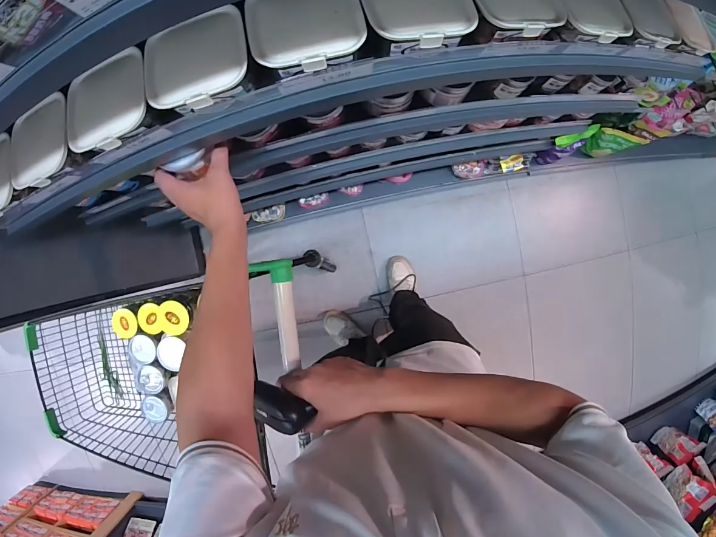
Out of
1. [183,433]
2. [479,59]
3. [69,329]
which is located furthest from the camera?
[69,329]

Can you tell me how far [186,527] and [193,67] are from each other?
0.416 metres

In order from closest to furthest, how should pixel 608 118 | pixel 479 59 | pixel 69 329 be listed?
pixel 479 59
pixel 69 329
pixel 608 118

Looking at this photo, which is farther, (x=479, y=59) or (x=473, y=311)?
(x=473, y=311)

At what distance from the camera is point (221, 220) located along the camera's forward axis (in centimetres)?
43.0

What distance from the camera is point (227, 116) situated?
14.68 inches

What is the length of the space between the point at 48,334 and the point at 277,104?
978 millimetres

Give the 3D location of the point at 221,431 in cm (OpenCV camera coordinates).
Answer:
(-13.2, 16.0, 32.3)

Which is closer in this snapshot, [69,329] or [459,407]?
[459,407]

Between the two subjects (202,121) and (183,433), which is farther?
(202,121)

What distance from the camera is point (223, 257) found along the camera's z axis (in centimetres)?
42.2

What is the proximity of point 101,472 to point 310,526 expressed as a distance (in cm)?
232.4

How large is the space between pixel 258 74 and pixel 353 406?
39.6cm

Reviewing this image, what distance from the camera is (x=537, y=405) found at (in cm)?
34.3

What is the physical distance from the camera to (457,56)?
0.360 metres

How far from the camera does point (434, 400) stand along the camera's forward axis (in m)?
0.393

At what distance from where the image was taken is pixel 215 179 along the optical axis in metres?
0.432

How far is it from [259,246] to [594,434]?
1.310 meters

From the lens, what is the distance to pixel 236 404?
0.351 metres

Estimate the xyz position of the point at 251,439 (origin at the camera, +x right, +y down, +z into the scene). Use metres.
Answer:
(-0.107, 0.177, 0.344)

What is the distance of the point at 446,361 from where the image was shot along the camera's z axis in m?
0.616

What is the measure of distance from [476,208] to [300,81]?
118.8cm

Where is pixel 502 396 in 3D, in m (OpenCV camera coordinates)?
(0.161, 0.136, 0.368)
